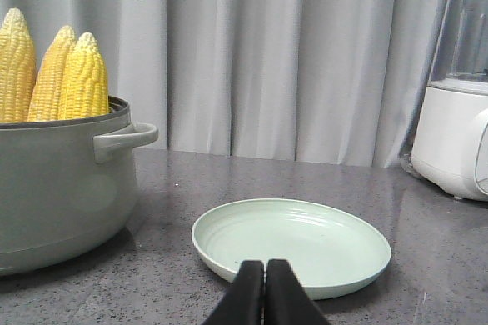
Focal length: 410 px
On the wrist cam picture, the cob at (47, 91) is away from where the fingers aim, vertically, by 6 mm up.
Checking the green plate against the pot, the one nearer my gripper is the pot.
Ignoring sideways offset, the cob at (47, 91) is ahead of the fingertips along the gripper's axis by 357 mm.
